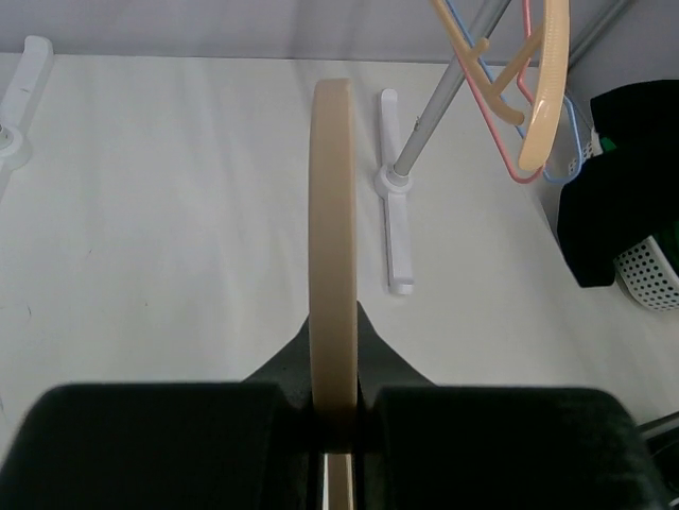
[request] What's the z-distance of the surface at (508, 53) from the camera? Answer in a sentence.
[reply] Its depth is about 34.9 in.
[request] From the camera's point of view, is the surface at (581, 91) more than 30 in away?
[reply] Yes
[request] Give the depth of the surface at (576, 349) relative to the camera. Tell me briefly.
[reply] 24.2 in from the camera.
[request] From where this photo was taken, how far away is the surface at (394, 221)? Answer in a sentence.
[reply] I'd say 24.0 in.
[request] From the surface at (576, 349), how far is the surface at (414, 205)? Answer in a sentence.
[reply] They're about 12.8 in apart.
[request] Tell me how far it is between the surface at (117, 360) and the surface at (508, 53). Tell me briefly.
[reply] About 36.5 in, straight-line.
